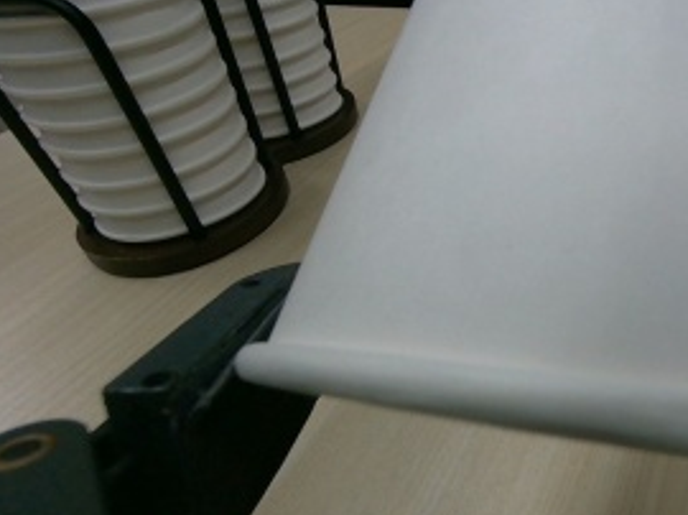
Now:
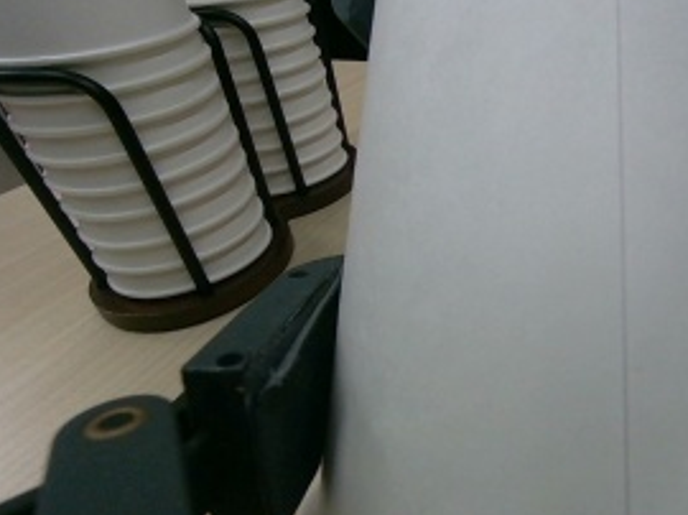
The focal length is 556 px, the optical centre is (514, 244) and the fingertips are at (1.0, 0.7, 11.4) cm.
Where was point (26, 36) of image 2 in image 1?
out of view
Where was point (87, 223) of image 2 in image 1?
[69, 160]
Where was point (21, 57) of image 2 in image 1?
out of view
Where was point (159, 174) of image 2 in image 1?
[143, 108]
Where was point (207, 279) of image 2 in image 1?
[200, 222]
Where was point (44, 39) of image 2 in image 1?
out of view
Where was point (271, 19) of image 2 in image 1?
out of view
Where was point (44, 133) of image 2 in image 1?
[16, 61]
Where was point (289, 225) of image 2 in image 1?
[284, 169]
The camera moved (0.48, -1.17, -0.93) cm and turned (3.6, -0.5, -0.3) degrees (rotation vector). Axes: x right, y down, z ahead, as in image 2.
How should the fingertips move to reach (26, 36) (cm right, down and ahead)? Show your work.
Match in image 1: out of view, so can't triangulate
Depth ≈ 20.4 cm
Right of the camera ≈ -18.1 cm
Down from the camera ≈ -7.7 cm
From the fingertips = (right, down, depth) - fingertips = (-18.1, -7.7, 20.4) - (1.0, 0.7, 11.4) = (-19.1, -8.4, 9.0) cm
If I closed now, would that point be between the fingertips? no
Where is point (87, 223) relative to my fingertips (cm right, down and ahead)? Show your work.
Match in image 1: (69, 160)
Lens distortion: small
With the camera's turn undone = (69, 160) rotated by (-3.6, 0.5, 0.3) degrees = (81, 194)
Shift in y = 194 - 223 = -29 px
Pixels from centre = 194 - 244 = -50 px
Depth = (focal length · move down - pixels from centre · move ahead) / shift = (556 · (-1.17) - (-50) · (-0.93)) / (-29) = (-650.52 - 46.5) / (-29) = -697.02 / (-29) = 24.0 cm
Right of the camera ≈ -18.6 cm
Down from the camera ≈ -1.0 cm
From the fingertips = (right, down, depth) - fingertips = (-18.6, -1.0, 24.0) - (1.0, 0.7, 11.4) = (-19.6, -1.7, 12.6) cm
If I closed now, would that point be between the fingertips? no
